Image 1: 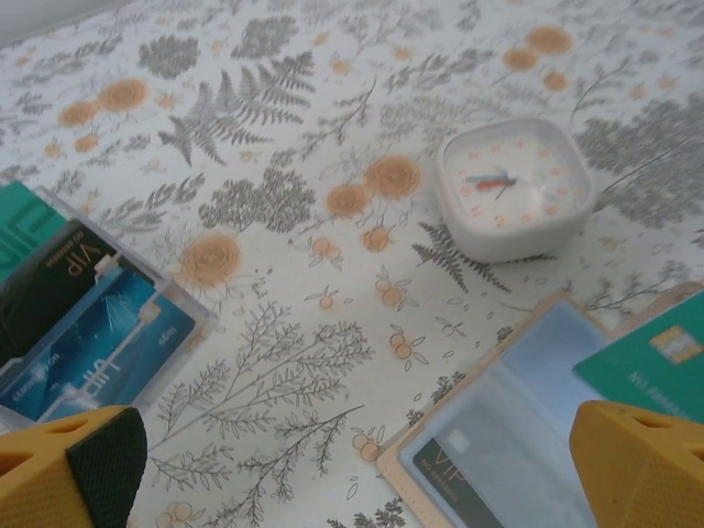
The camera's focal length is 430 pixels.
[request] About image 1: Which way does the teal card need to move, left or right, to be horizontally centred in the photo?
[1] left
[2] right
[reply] [2] right
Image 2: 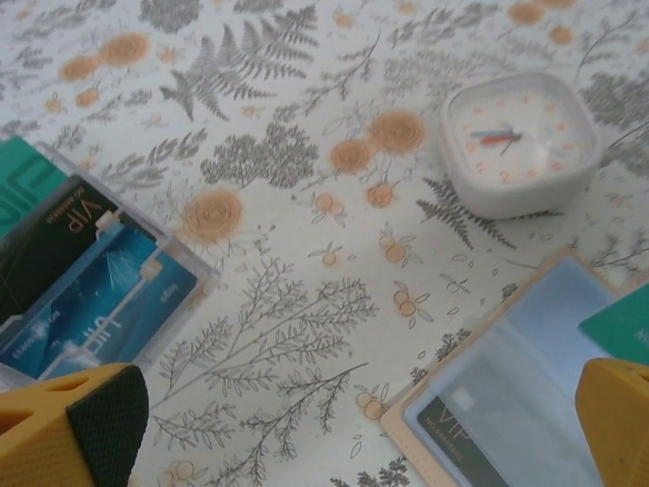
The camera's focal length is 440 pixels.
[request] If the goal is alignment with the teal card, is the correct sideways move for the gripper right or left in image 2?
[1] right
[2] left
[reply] [2] left
